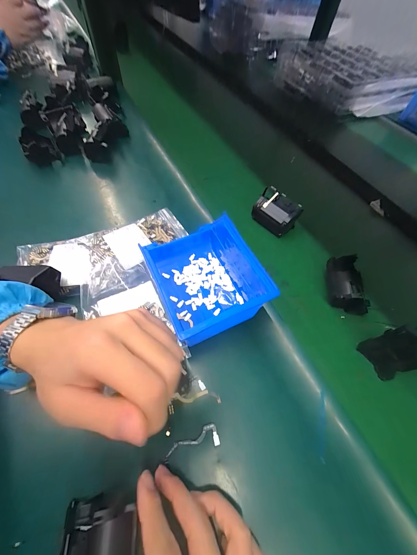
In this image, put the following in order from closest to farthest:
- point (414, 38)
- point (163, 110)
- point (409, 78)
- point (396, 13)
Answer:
point (409, 78), point (163, 110), point (396, 13), point (414, 38)

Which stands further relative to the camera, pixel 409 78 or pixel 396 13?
pixel 396 13

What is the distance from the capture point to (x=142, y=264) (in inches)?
11.56

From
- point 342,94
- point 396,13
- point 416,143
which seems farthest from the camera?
point 396,13

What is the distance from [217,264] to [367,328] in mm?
211

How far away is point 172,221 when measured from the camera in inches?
13.67

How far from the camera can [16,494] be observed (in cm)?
23.6

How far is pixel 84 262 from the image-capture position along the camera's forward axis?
0.956 feet

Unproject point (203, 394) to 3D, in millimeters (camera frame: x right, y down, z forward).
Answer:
(-6, 122, 232)

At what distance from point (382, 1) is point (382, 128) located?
729 millimetres

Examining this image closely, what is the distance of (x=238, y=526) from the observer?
168 mm

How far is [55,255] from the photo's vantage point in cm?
29.9

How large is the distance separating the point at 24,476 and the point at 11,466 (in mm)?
18

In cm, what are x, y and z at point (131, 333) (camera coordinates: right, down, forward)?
(-5.2, 3.8, 15.0)

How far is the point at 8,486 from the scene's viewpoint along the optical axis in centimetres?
23.7

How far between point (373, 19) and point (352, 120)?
81.0 centimetres

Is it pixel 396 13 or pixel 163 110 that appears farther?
pixel 396 13

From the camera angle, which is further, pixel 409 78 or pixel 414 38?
pixel 414 38

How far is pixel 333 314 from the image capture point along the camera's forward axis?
300 mm

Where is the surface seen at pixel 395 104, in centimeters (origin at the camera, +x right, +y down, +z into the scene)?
(56.1, -52.0, 66.4)

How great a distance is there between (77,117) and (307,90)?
0.678 m

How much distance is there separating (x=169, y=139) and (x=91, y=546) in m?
1.175

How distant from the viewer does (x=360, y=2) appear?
0.871m
